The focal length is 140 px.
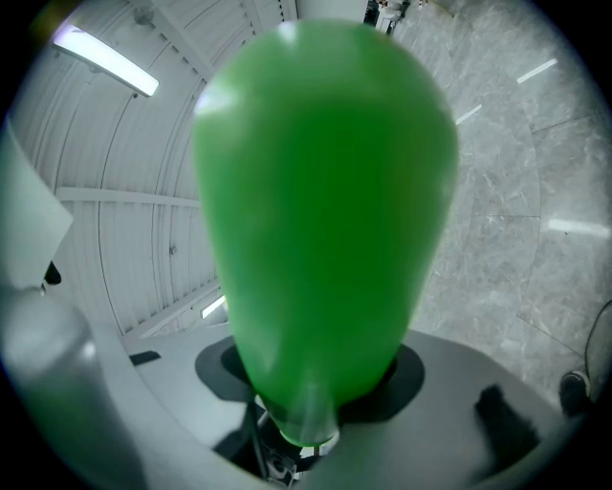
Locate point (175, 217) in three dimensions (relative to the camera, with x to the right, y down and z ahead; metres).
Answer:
(-2.121, -0.446, 1.792)

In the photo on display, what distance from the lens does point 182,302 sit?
81.57 inches

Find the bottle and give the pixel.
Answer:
(319, 221)

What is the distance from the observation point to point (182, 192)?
1784 millimetres

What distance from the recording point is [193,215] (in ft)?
7.096

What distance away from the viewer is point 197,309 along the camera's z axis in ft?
8.238

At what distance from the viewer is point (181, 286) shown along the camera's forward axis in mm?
2124

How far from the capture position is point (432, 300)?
2.577 ft

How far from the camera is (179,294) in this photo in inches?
81.95

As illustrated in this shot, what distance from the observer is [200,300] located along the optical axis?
259.5cm
